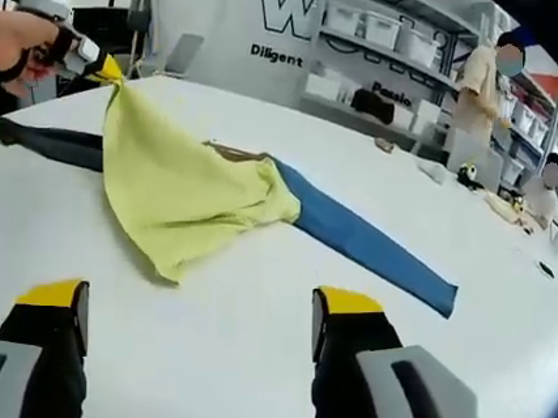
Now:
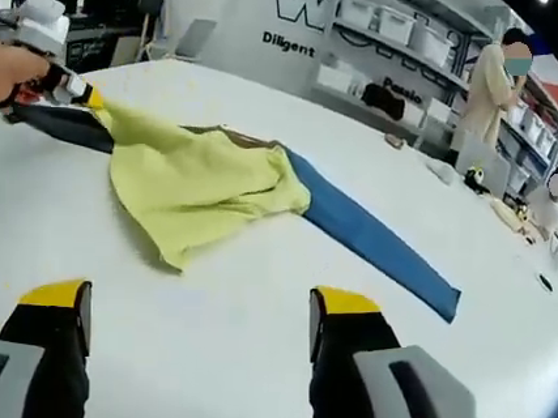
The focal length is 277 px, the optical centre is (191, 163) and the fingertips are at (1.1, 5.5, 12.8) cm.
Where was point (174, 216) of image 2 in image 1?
[168, 231]
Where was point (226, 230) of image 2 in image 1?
[219, 242]
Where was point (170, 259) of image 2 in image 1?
[165, 272]
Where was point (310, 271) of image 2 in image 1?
[301, 278]
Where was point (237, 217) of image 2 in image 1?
[229, 229]
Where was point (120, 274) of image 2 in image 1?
[117, 288]
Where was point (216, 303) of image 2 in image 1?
[211, 314]
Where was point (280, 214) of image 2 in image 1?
[271, 224]
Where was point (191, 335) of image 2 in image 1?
[187, 345]
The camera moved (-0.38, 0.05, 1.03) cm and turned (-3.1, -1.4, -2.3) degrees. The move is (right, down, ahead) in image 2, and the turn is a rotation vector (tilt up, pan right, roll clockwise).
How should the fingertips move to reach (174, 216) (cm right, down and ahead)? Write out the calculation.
Match in image 1: (168, 231)
Lens distortion: small
Without the rotation = (168, 231) rotated by (3.1, 1.4, 2.3) degrees = (173, 214)
Shift in y = 214 - 216 = -2 px, too small to triangulate
Estimated depth ≈ 30.0 cm
Right of the camera = (x - centre x) · depth / focal length = (174 - 191) · 30.0 / 277 = -1.8 cm
Down from the camera = (y - centre y) · depth / focal length = (216 - 163) · 30.0 / 277 = 5.7 cm
From the fingertips = (right, down, depth) - fingertips = (-1.8, 5.7, 30.0) - (1.1, 5.5, 12.8) = (-2.9, 0.2, 17.2) cm
Would closing now pinch that exact spot? no
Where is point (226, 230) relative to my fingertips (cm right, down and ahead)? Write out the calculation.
Match in image 1: (219, 242)
Lens distortion: small
Without the rotation = (219, 242) rotated by (3.1, 1.4, 2.3) degrees = (223, 227)
Shift in x = 223 - 226 = -3 px, too small to triangulate
Estimated depth ≈ 29.5 cm
Right of the camera ≈ 3.8 cm
Down from the camera ≈ 7.4 cm
From the fingertips = (right, down, depth) - fingertips = (3.8, 7.4, 29.5) - (1.1, 5.5, 12.8) = (2.7, 1.9, 16.7) cm
Would closing now pinch that exact spot? no
